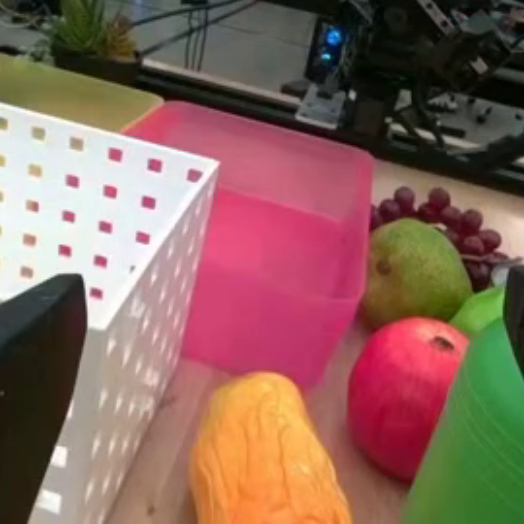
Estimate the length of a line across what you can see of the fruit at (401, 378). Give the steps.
Physical size ≈ 7.1 cm
Opposite edges: (369, 458), (425, 319)
Size in the image = √((425 − 369)² + (458 − 319)²) = 150 px
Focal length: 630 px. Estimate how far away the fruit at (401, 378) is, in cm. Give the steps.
Depth = focal length × physical size ÷ size in the image = 630 × 7.1 ÷ 150 = 29.8 cm
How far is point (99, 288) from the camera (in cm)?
33.1
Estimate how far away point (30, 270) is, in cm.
33.7
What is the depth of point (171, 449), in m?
0.29
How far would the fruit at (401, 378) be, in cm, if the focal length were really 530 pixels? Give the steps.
Depth = focal length × physical size ÷ size in the image = 530 × 7.1 ÷ 150 = 25.1 cm
